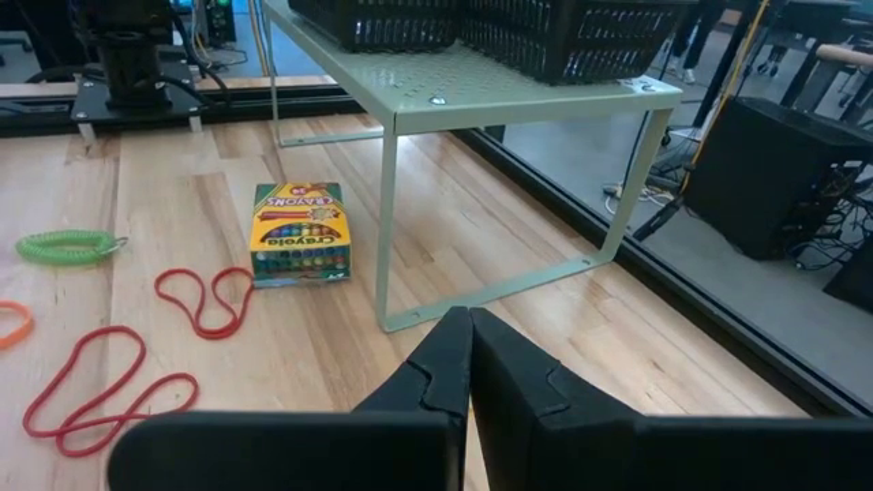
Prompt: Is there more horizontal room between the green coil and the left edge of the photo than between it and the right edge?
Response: No

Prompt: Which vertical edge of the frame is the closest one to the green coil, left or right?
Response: Left

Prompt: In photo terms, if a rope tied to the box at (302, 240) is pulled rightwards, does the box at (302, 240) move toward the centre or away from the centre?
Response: Toward the centre

